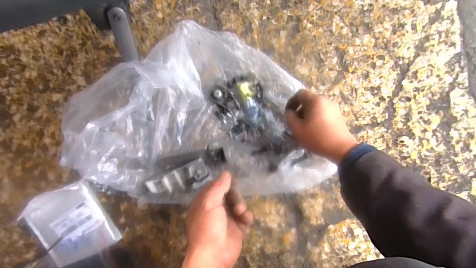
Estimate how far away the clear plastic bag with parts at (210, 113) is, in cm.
42.2
